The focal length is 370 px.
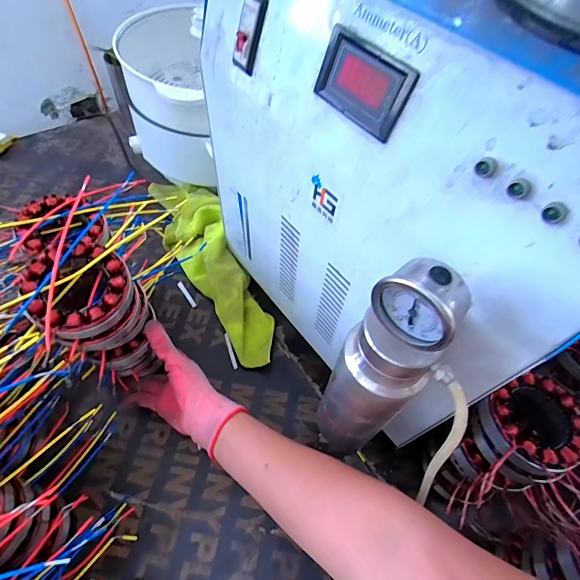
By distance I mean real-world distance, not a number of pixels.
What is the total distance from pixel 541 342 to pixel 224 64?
0.32 metres

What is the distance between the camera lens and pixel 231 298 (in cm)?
52.2

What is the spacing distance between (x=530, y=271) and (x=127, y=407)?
0.47 m

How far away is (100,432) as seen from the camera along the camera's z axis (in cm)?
45.6

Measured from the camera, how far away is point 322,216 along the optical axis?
31.5cm

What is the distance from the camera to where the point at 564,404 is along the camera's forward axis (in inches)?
13.45

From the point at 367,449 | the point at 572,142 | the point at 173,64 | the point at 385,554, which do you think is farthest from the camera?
the point at 173,64

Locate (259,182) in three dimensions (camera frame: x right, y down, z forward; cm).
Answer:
(-3.1, -11.0, 37.9)

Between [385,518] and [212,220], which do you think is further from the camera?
[212,220]

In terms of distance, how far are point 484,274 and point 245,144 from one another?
0.25 meters

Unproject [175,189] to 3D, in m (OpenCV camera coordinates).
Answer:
(-0.206, -0.181, 0.671)

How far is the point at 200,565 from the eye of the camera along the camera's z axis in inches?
15.84

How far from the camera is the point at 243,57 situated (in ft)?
0.98

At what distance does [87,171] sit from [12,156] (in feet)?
0.51

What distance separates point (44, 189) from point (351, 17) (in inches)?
26.32

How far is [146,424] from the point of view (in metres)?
0.48

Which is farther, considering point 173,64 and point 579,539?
point 173,64

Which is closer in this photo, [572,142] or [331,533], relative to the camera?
[572,142]

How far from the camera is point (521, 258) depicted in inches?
7.89

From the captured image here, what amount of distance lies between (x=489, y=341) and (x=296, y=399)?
0.31m

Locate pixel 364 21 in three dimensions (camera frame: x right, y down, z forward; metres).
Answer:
(0.044, -0.156, 0.217)

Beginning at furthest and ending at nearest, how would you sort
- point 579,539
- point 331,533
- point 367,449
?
point 367,449
point 579,539
point 331,533

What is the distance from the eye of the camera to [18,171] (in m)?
0.70
